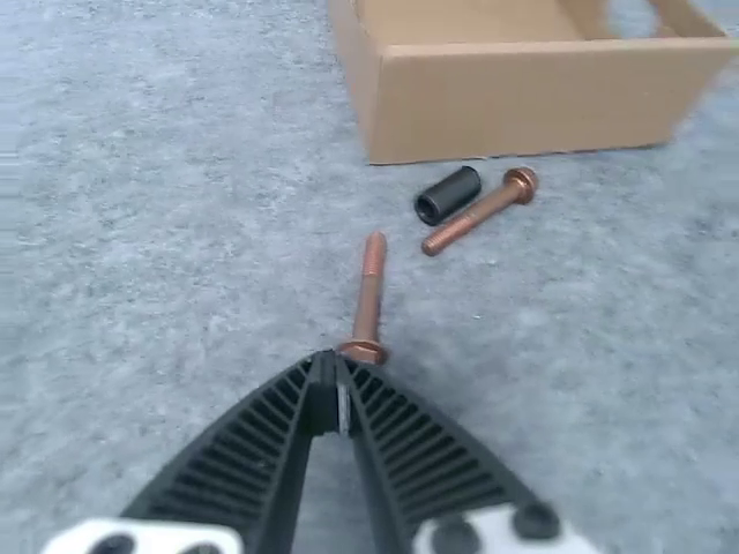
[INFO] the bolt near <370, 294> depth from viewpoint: 8.9 inches
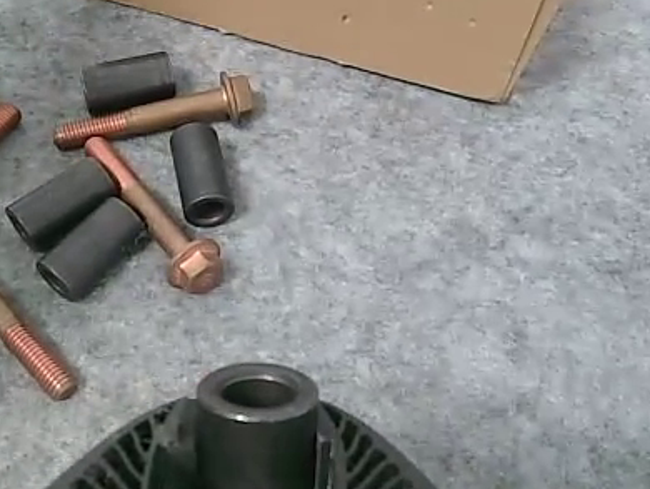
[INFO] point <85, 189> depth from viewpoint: 10.0 inches
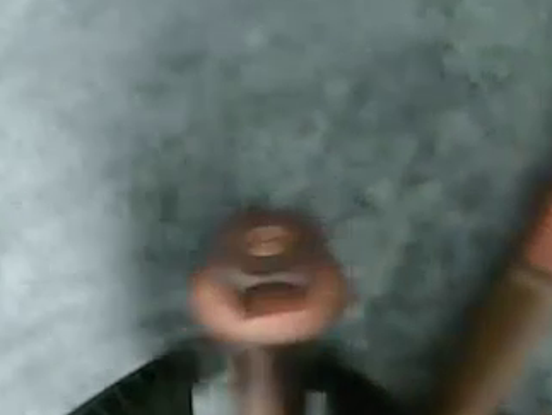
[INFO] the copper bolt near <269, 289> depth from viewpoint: 3.8 inches
